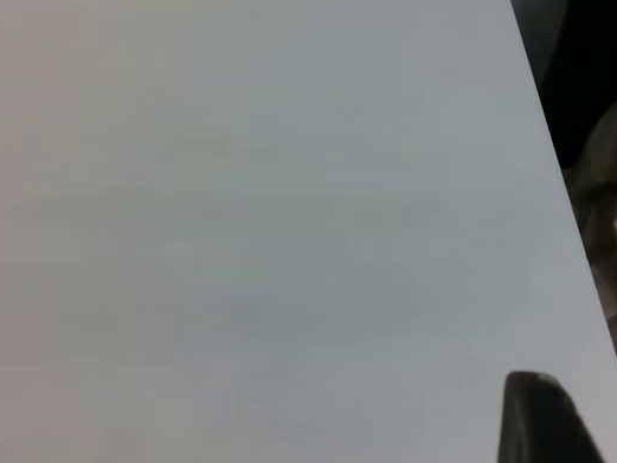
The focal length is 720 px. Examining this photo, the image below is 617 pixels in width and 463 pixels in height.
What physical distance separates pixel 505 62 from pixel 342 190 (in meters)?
0.199

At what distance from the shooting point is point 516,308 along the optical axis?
501 millimetres

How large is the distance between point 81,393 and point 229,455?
9.6 centimetres

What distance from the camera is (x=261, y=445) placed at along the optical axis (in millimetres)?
435

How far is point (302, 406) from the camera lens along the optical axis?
1.473 feet

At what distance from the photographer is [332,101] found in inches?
22.46

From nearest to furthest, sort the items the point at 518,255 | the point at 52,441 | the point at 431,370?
the point at 52,441 → the point at 431,370 → the point at 518,255

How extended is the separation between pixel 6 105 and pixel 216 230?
7.19 inches

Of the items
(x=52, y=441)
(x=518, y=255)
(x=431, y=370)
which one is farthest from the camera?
(x=518, y=255)

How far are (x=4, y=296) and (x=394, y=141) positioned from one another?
298 mm

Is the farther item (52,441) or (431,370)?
(431,370)

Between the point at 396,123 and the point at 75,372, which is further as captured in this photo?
the point at 396,123

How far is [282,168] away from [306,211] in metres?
0.040

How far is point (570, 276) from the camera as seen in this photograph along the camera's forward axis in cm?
52.0

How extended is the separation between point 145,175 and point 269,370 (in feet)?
0.552

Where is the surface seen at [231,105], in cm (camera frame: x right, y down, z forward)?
(-5.9, -9.7, 55.6)

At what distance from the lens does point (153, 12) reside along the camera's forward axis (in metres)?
0.593

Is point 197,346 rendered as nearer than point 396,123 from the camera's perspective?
Yes

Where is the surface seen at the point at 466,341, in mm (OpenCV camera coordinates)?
(106, 74, 484)

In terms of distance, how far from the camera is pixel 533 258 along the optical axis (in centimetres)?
52.3

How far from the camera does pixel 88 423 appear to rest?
0.430 m

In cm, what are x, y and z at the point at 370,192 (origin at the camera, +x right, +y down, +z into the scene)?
(4.6, -2.9, 53.3)

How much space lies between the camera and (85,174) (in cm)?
51.2
